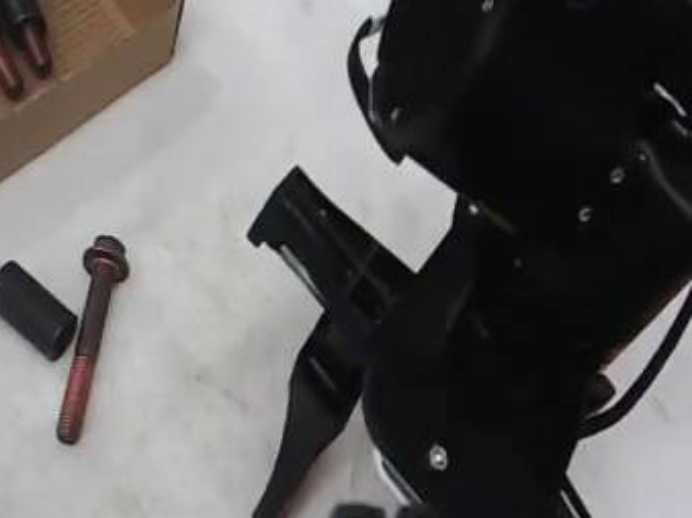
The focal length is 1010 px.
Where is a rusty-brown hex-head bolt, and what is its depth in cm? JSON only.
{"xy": [105, 256], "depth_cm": 38.1}
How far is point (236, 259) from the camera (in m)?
0.413
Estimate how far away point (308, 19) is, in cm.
48.1
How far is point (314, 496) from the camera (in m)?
0.372
